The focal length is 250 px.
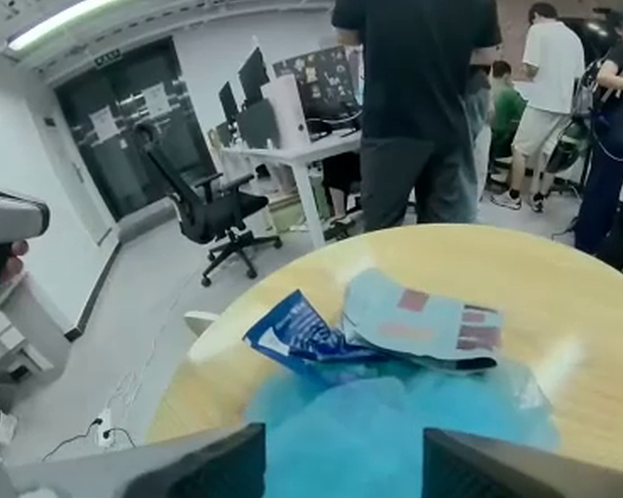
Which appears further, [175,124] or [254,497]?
[175,124]

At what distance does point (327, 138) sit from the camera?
130.3cm

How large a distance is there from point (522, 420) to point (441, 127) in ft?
2.83

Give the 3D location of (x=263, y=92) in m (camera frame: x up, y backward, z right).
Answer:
(0.768, -1.208, -0.242)

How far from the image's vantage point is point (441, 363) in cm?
17.1

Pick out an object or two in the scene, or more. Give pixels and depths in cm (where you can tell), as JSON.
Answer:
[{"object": "dark blue wrapper", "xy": [295, 334], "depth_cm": 19.8}, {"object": "table", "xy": [605, 344]}, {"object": "pale blue packet", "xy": [425, 320], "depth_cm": 22.4}]

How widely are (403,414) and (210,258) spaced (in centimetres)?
219.0

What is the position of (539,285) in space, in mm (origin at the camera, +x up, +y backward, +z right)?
(-30, -230, 264)

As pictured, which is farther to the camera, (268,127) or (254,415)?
(268,127)

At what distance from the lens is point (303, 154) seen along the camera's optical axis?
115.7 centimetres

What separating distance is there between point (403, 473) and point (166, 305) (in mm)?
2028

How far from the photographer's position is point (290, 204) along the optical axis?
2.23 metres

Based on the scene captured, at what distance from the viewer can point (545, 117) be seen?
4.571 feet

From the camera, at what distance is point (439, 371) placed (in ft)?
0.56

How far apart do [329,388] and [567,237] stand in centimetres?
217.6

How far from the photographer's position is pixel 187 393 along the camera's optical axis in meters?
0.23

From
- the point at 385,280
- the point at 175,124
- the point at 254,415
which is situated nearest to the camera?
the point at 254,415

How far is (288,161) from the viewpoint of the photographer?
4.106ft
